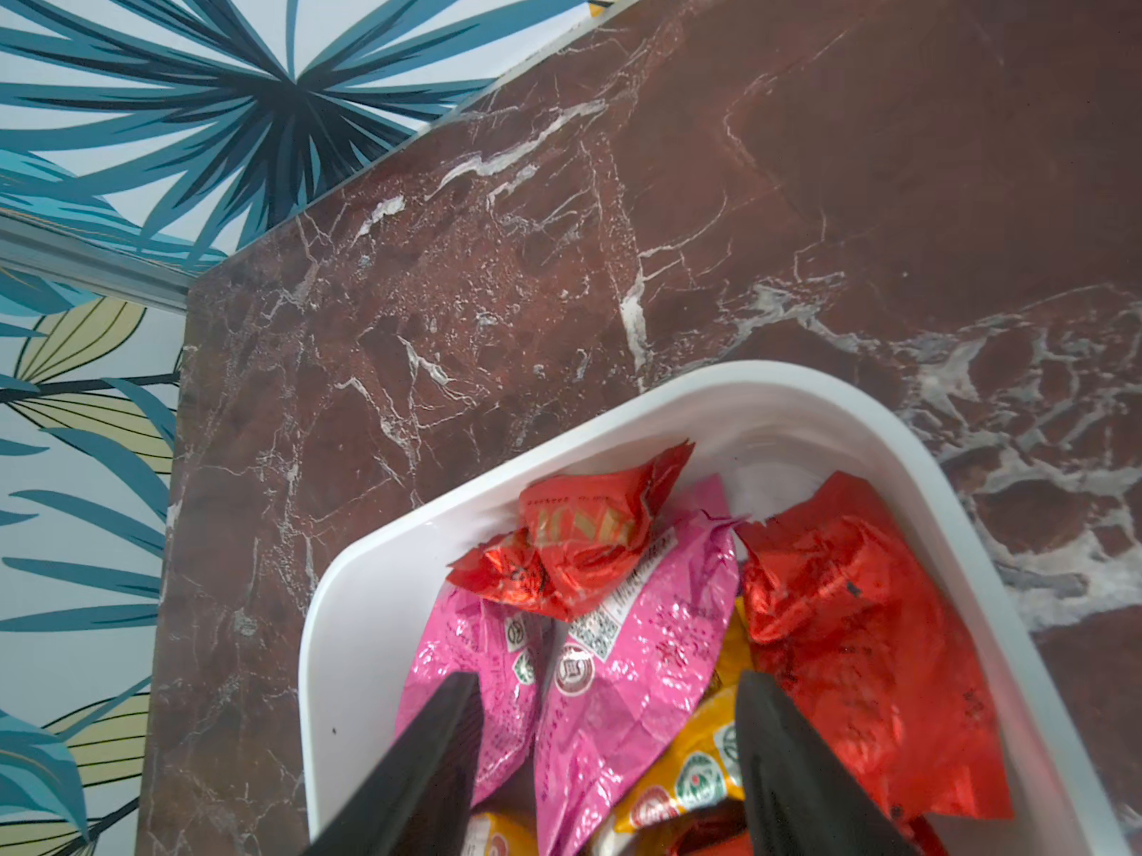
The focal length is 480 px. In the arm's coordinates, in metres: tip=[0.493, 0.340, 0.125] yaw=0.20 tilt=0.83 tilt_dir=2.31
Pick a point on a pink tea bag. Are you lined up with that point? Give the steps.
Pink tea bag: pixel (637, 658)
Going straight down, the gripper lands at: (697, 643)
Gap right in the picture ~ -0.022 m
Gap up in the picture ~ -0.007 m
Picture right, in the arm's axes = (cos(yaw), sin(yaw)) = (cos(0.20), sin(0.20)) = (0.980, 0.199)
Picture up, in the arm's axes = (-sin(yaw), cos(yaw)) = (-0.199, 0.980)
Move = gap right * picture right + gap up * picture up = -0.022 * (0.980, 0.199) + (-0.007) * (-0.199, 0.980) = (-0.020, -0.011) m
Goal = tip + move = (0.493, 0.340) + (-0.020, -0.011) = (0.473, 0.329) m
Length of the move = sqrt((-0.020)**2 + (-0.011)**2) = 0.023 m
Lined up (within 0.02 m)? 0.023 >= 0.02, so no
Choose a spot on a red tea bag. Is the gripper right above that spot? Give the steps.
Red tea bag: pixel (856, 631)
Going straight down, the gripper lands at: (697, 643)
Gap right in the picture ~ 0.042 m
Gap up in the picture ~ 0.005 m
Picture right, in the arm's axes = (cos(yaw), sin(yaw)) = (cos(0.20), sin(0.20)) = (0.980, 0.199)
Picture up, in the arm's axes = (-sin(yaw), cos(yaw)) = (-0.199, 0.980)
Move = gap right * picture right + gap up * picture up = 0.042 * (0.980, 0.199) + 0.005 * (-0.199, 0.980) = (0.040, 0.013) m
Goal = tip + move = (0.493, 0.340) + (0.040, 0.013) = (0.533, 0.353) m
Length of the move = sqrt(0.040**2 + 0.013**2) = 0.042 m
Lined up (within 0.02 m)? 0.042 >= 0.02, so no
